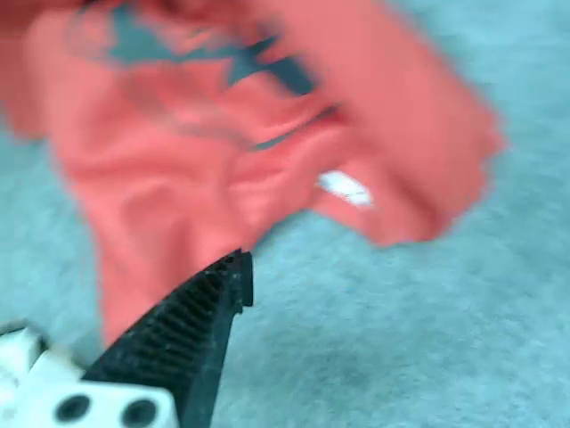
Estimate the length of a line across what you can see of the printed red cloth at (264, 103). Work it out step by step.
Actual span: about 20.9 cm
Endpoints: (60, 169), (433, 49)
Span in pixels = sqrt((433 - 60)^2 + (169 - 49)^2) = 392 px
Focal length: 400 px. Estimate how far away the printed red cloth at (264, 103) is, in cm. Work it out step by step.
Depth = focal length * actual span / span in pixels = 400 * 20.9 / 392 = 21.3 cm
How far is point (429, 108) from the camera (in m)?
0.223
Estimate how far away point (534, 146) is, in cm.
23.1
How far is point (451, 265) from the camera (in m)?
0.259
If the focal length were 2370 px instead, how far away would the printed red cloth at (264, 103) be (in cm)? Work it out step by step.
Depth = focal length * actual span / span in pixels = 2370 * 20.9 / 392 = 126.4 cm
